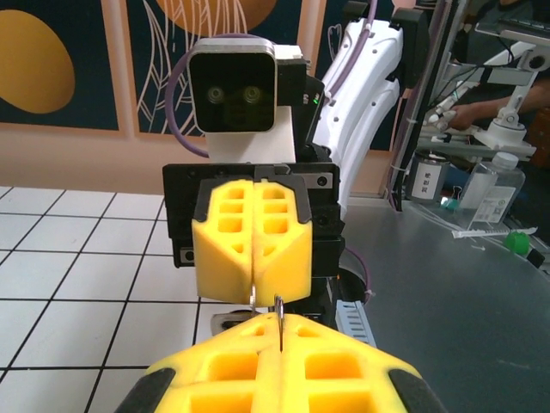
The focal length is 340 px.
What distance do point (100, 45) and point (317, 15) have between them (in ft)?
1.32

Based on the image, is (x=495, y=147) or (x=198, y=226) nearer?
(x=198, y=226)

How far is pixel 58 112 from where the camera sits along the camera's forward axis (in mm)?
677

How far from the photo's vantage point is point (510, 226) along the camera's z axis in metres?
0.74

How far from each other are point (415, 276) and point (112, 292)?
0.48m

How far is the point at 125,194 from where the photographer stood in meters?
0.70

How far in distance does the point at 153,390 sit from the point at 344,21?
1.428 ft

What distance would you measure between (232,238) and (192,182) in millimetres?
68

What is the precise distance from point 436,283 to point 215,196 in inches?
20.80

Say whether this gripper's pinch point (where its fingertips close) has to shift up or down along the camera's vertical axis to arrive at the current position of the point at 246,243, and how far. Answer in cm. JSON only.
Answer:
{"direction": "up", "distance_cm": 2.1}

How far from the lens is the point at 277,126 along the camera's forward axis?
196 millimetres

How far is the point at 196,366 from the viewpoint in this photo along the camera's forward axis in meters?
0.07

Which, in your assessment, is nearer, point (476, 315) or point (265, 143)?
point (265, 143)

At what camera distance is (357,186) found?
805 mm

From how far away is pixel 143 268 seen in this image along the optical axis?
20.77 inches

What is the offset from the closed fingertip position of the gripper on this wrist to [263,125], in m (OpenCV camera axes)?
(-0.007, -0.078, 0.084)

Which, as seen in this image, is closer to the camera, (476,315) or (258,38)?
(258,38)

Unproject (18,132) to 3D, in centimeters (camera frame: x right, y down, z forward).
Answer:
(-52.4, -15.5, 69.1)

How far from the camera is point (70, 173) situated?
2.421 feet

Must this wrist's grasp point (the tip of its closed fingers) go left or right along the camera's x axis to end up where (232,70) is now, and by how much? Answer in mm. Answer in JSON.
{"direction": "left", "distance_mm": 21}

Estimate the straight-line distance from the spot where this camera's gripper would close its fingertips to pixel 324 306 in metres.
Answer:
0.41

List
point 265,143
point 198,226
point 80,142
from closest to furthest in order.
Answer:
point 198,226 < point 265,143 < point 80,142

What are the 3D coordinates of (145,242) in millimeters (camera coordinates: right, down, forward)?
(-219, 58, 583)

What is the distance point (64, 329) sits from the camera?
0.42 meters

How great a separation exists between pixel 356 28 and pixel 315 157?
0.613ft

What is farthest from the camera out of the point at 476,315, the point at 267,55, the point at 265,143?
the point at 476,315

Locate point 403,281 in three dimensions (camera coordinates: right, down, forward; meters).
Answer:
(0.217, 0.122, 0.565)
